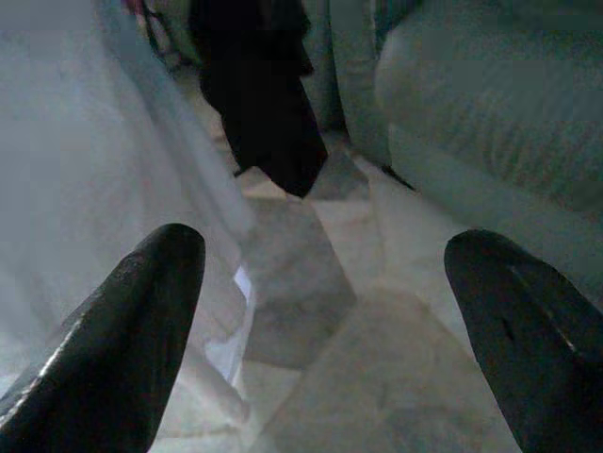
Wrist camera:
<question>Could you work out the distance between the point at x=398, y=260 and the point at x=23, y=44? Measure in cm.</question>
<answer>75.2 cm.</answer>
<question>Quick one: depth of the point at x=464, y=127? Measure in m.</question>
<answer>0.631 m.</answer>
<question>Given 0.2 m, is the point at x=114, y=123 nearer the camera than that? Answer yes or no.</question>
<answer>No.</answer>
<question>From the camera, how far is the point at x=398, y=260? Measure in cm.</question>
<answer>87.3 cm.</answer>
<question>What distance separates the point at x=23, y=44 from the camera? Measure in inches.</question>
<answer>12.4 in.</answer>
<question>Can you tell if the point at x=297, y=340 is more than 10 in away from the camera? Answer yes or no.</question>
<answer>Yes.</answer>
